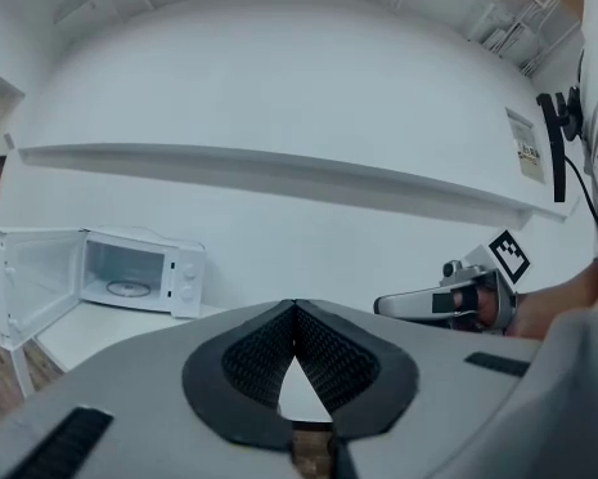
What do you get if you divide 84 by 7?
84 divided by 7 is 12.
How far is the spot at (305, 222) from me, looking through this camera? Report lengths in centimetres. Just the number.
96
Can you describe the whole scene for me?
A white microwave with its door open sits on a white surface at the left, in front of a plain white wall with a long ledge. At the right, a hand holds a grey gripper device with a black-and-white square marker on it. The dark fingers of another gripper fill the bottom centre of the view.
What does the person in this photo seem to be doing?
Someone seems to be using hand-held grippers for a task around an open microwave.
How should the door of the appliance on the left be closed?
Swing it shut gently by its edge.
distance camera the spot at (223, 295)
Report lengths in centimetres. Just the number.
96
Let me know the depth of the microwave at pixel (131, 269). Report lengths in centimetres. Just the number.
73
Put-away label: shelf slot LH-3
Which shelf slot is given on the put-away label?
The label gives shelf slot LH-3.
